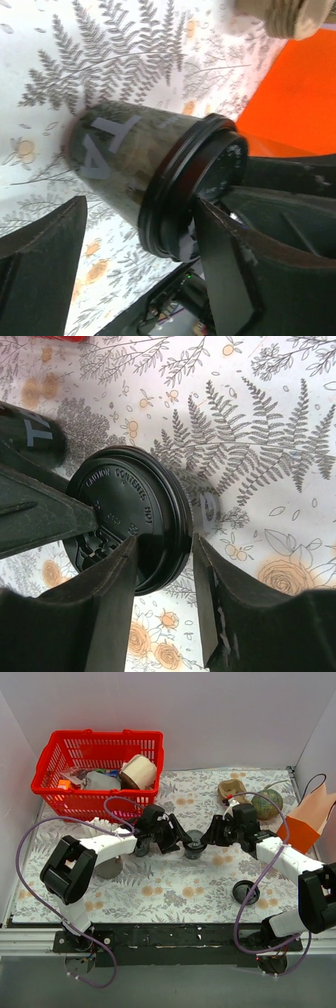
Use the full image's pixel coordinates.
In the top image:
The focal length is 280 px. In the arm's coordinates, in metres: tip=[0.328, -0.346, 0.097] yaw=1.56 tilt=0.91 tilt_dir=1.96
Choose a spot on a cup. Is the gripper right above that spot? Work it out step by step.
Cup: at (122, 156)
Where the gripper would land: (139, 203)
Offset right in the image ~ 0.009 m, ignoring height (the point only appears left of the landing spot because of the viewpoint)
Offset up in the image ~ 0.018 m
Image right, in the arm's axes = (cos(yaw), sin(yaw)) = (cos(1.56), sin(1.56)) = (0.011, 1.000)
Image up, in the arm's axes = (-sin(yaw), cos(yaw)) = (-1.000, 0.011)
Move = offset right * image right + offset up * image up = 0.009 * (0.011, 1.000) + 0.018 * (-1.000, 0.011) = (-0.018, 0.009) m
Goal = tip + move = (0.328, -0.346) + (-0.018, 0.009) = (0.310, -0.337) m
Distance to move = sqrt((-0.018)**2 + 0.009**2) = 0.02012 m
Lined up (within 0.02 m)? 0.02012 >= 0.02, so no
